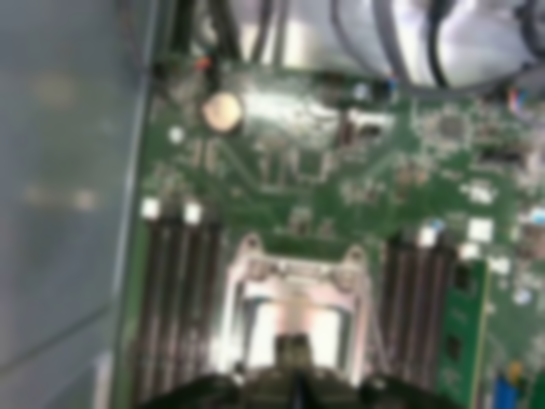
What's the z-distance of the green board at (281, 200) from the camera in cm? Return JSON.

{"answer_cm": 17.9}

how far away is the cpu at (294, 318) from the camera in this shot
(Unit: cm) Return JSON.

{"answer_cm": 16.9}

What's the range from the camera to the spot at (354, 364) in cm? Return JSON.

{"answer_cm": 17.6}

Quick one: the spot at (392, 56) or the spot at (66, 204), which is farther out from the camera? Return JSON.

{"answer": "spot at (392, 56)"}

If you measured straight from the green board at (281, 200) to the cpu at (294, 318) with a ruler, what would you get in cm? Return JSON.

{"answer_cm": 6.0}

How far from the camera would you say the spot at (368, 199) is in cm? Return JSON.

{"answer_cm": 18.0}

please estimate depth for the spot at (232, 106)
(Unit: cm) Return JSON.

{"answer_cm": 17.4}

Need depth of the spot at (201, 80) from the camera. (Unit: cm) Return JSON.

{"answer_cm": 18.0}

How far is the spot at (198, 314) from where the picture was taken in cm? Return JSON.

{"answer_cm": 17.5}

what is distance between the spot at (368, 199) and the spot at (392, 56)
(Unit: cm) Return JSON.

{"answer_cm": 7.1}

